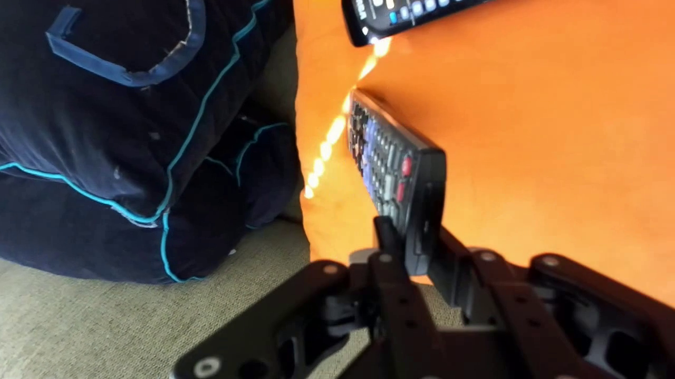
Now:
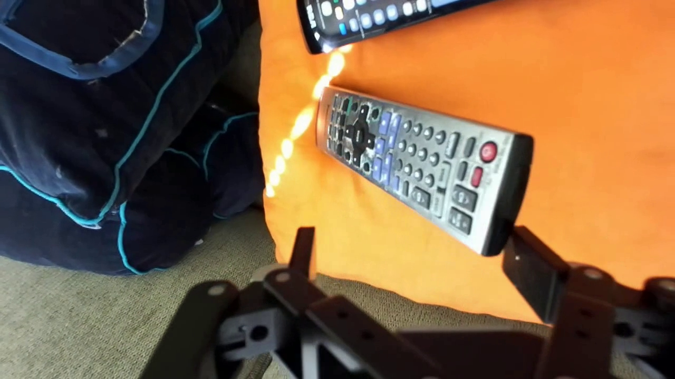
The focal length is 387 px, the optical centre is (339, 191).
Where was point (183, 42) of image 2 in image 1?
[222, 53]
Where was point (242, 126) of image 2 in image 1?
[272, 135]
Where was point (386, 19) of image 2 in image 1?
[437, 5]
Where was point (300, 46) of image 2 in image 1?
[343, 41]
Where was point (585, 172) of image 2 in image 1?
[637, 147]
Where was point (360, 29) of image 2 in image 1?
[411, 17]
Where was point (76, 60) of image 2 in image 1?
[130, 69]
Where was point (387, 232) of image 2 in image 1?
hidden
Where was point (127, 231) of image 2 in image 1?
[169, 237]
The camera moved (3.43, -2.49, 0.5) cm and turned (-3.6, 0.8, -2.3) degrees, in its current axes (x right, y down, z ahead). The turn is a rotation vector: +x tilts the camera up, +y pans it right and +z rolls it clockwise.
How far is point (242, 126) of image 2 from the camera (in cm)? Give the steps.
Same point in image 1: (272, 135)
Lens distortion: small
With the camera's turn undone = (272, 135) rotated by (3.6, -0.8, 2.3) degrees = (268, 107)
Disparity in x = 268 - 242 = 26 px
Pixels from centre = 268 - 339 = -71 px
Depth = (focal length * move right - pixels from centre * move ahead) / disparity = (387 * 3.43 - (-71) * 0.5) / 26 = (1327.41 - (-35.5)) / 26 = 1362.91 / 26 = 52.4 cm
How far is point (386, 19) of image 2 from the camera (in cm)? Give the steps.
Same point in image 1: (437, 5)
Lens distortion: small
With the camera's turn undone = (437, 5) rotated by (3.6, -0.8, 2.3) degrees = (442, -21)
Disparity in x = 442 - 386 = 56 px
Pixels from centre = 442 - 339 = 103 px
Depth = (focal length * move right - pixels from centre * move ahead) / disparity = (387 * 3.43 - 103 * 0.5) / 56 = (1327.41 - 51.5) / 56 = 1275.91 / 56 = 22.8 cm
